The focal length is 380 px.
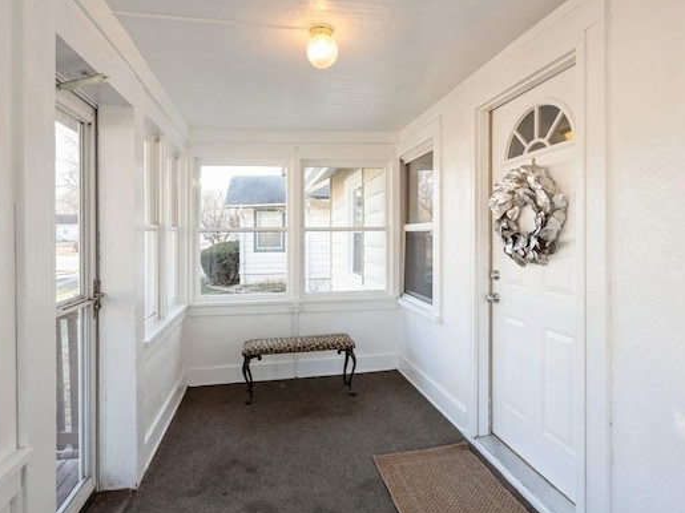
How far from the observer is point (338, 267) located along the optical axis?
148 inches

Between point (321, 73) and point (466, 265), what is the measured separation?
1.53m

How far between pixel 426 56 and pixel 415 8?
48 centimetres

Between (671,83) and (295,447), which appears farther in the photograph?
(295,447)

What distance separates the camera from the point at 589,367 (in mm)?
1588

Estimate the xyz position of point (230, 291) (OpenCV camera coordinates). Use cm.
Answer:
(-107, 34, 354)

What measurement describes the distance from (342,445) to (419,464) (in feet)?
1.61

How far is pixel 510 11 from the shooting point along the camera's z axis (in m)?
1.73

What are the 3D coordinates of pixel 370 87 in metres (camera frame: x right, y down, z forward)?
(0.18, -1.13, 2.54)

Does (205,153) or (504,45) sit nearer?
(504,45)

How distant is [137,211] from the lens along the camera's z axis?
1.96 metres

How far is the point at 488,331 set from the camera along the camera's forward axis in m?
2.45

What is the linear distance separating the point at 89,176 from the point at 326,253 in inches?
86.2

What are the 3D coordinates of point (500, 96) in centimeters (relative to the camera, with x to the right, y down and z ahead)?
(90, -91, 219)

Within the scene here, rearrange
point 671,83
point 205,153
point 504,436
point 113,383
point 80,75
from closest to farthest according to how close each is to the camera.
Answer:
point 671,83, point 80,75, point 113,383, point 504,436, point 205,153

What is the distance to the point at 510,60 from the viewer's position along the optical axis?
2.07m

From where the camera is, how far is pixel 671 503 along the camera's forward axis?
130 cm

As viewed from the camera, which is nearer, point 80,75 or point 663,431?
point 663,431

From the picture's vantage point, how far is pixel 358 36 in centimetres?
190

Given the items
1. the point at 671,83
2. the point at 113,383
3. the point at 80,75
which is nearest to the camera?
the point at 671,83

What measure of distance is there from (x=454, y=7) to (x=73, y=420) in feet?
8.53

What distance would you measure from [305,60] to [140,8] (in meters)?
0.84

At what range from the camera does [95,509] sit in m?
1.80
